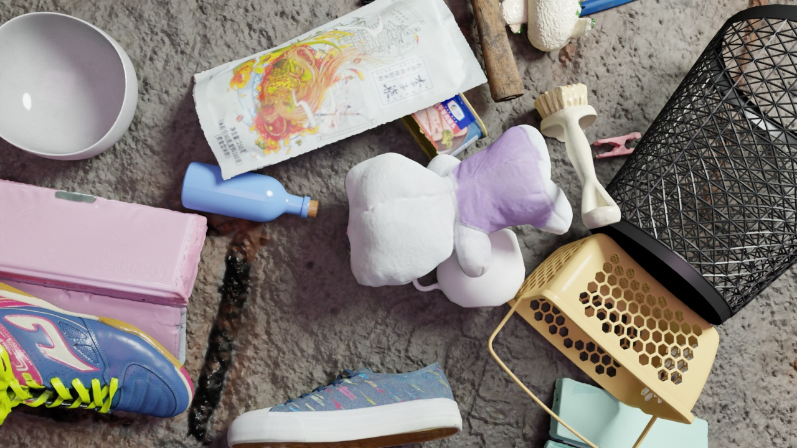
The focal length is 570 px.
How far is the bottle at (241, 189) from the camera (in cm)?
57.8
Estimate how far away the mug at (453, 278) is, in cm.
59.6
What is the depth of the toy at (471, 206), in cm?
53.0
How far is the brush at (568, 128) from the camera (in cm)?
52.6
